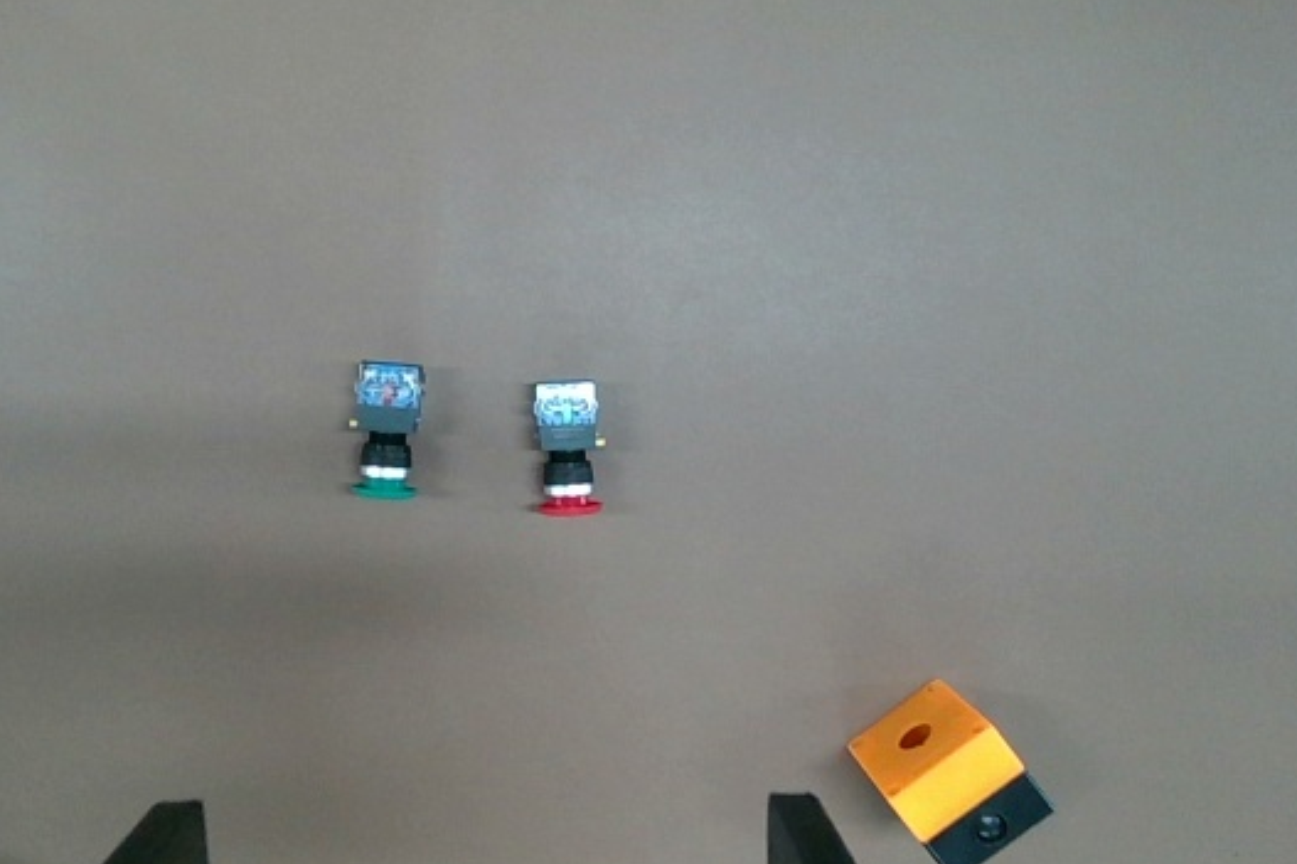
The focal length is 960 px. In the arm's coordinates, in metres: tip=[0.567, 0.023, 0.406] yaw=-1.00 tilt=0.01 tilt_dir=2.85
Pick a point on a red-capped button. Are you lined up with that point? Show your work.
Red-capped button: pixel (567, 446)
Where the gripper would land: (533, 481)
Error right in the picture ≈ 0.020 m
Error up in the picture ≈ 0.024 m
Picture right, in the arm's axes = (cos(yaw), sin(yaw)) = (cos(-1.00), sin(-1.00)) = (0.540, -0.841)
Picture up, in the arm's axes = (-sin(yaw), cos(yaw)) = (0.841, 0.540)
Move = error right × picture right + error up × picture up = 0.020 × (0.540, -0.841) + 0.024 × (0.841, 0.540) = (0.031, -0.004) m
New position = tip + move = (0.567, 0.023) + (0.031, -0.004) = (0.598, 0.019) m
Distance to move = √(0.031² + (-0.004)²) = 0.031 m
Lined up (within 0.02 m)? 0.031 ≥ 0.02, so no
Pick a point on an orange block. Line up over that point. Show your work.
Orange block: pixel (948, 776)
Where the gripper would land: (533, 481)
Error right in the picture ≈ 0.231 m
Error up in the picture ≈ -0.160 m
Picture right, in the arm's axes = (cos(yaw), sin(yaw)) = (cos(-1.00), sin(-1.00)) = (0.540, -0.841)
Picture up, in the arm's axes = (-sin(yaw), cos(yaw)) = (0.841, 0.540)
Move = error right × picture right + error up × picture up = 0.231 × (0.540, -0.841) + (-0.160) × (0.841, 0.540) = (-0.010, -0.281) m
New position = tip + move = (0.567, 0.023) + (-0.010, -0.281) = (0.557, -0.258) m
Distance to move = √((-0.010)² + (-0.281)²) = 0.281 m
Lined up before the move (within 0.02 m)? 0.281 ≥ 0.02, so no
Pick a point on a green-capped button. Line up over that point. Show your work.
Green-capped button: pixel (385, 432)
Where the gripper would land: (533, 481)
Error right in the picture ≈ -0.084 m
Error up in the picture ≈ 0.034 m
Picture right, in the arm's axes = (cos(yaw), sin(yaw)) = (cos(-1.00), sin(-1.00)) = (0.540, -0.841)
Picture up, in the arm's axes = (-sin(yaw), cos(yaw)) = (0.841, 0.540)
Move = error right × picture right + error up × picture up = -0.084 × (0.540, -0.841) + 0.034 × (0.841, 0.540) = (-0.017, 0.089) m
New position = tip + move = (0.567, 0.023) + (-0.017, 0.089) = (0.550, 0.112) m
Distance to move = √((-0.017)² + 0.089²) = 0.091 m
Lined up before the move (within 0.02 m)? 0.091 ≥ 0.02, so no
